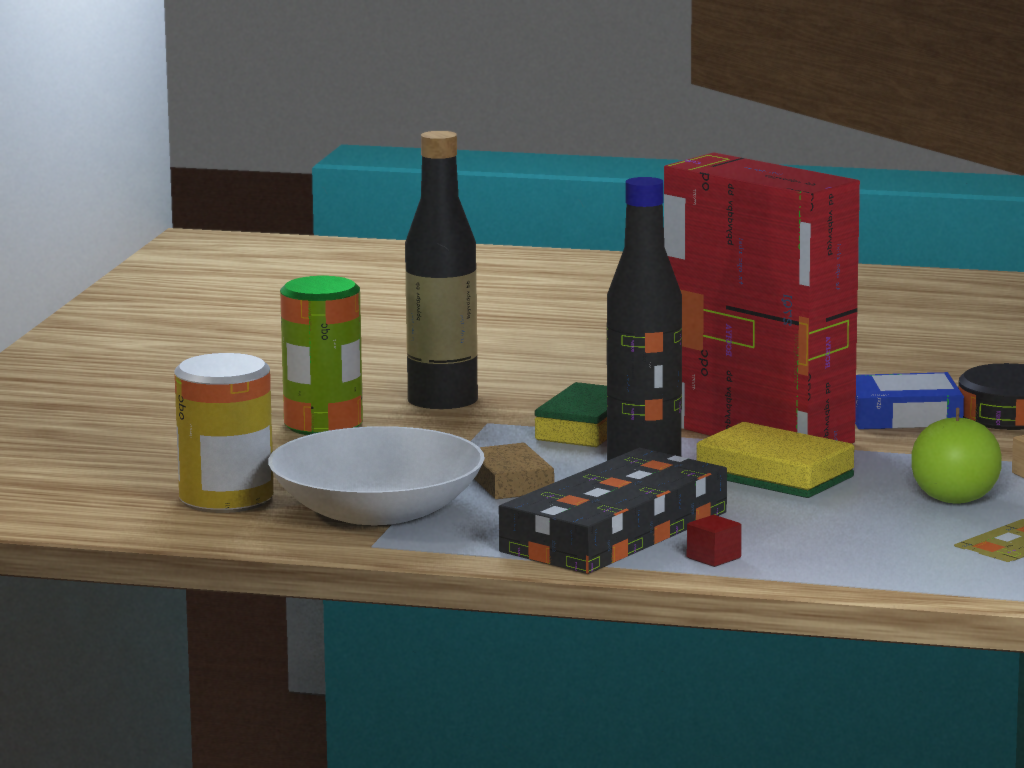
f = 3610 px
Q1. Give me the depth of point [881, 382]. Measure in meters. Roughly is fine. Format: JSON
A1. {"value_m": 3.0}

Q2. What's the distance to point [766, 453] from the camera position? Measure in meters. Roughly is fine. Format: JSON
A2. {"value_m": 2.8}

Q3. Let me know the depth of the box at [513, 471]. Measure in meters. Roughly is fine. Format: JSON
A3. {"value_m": 2.8}

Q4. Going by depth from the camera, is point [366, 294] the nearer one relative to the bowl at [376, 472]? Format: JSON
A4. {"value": false}

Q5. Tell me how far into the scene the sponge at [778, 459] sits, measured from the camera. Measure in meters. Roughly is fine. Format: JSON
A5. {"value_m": 2.8}

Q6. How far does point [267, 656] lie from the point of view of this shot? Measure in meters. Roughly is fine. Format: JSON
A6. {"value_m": 4.9}

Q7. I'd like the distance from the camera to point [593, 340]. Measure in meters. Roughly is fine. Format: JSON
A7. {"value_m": 3.3}

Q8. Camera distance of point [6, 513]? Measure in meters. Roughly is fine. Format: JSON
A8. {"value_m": 2.8}

